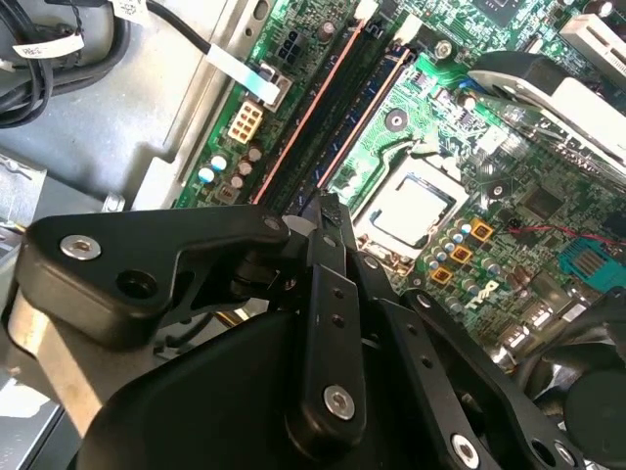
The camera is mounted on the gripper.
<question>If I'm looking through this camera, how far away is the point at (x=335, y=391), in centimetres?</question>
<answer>about 6.5 centimetres</answer>
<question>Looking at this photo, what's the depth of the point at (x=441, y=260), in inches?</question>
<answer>about 9.5 inches</answer>
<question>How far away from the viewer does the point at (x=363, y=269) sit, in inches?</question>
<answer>about 4.8 inches</answer>
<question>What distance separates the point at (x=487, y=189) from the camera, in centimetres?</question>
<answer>about 22.4 centimetres</answer>
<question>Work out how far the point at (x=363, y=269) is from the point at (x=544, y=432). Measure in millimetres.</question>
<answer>about 60 millimetres</answer>
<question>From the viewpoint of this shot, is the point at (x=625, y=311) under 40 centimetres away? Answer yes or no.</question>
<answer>yes</answer>
